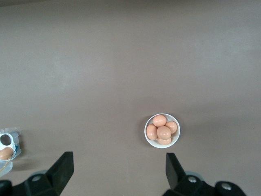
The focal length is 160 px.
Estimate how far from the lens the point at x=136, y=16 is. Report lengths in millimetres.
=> 532 mm
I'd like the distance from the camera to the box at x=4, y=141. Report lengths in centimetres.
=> 54.8 cm
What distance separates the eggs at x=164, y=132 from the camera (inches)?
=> 19.5 in
